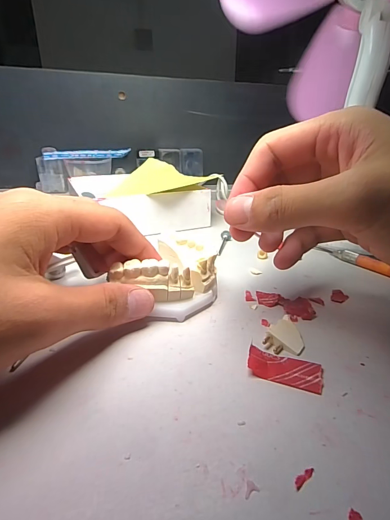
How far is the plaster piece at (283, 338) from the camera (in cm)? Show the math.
Edges: (263, 342), (304, 342)
True size: about 2.1 cm
Size in pixels = 304 - 263 = 41 px
Focal length: about 330 px
Depth = focal length * true size / size in pixels = 330 * 2.1 / 41 = 16.9 cm
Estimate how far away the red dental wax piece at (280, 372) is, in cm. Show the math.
Edges: (247, 359), (323, 381)
True size: about 3.6 cm
Size in pixels = sqrt((323 - 247)^2 + (381 - 359)^2) = 79 px
Depth = focal length * true size / size in pixels = 330 * 3.6 / 79 = 15.0 cm
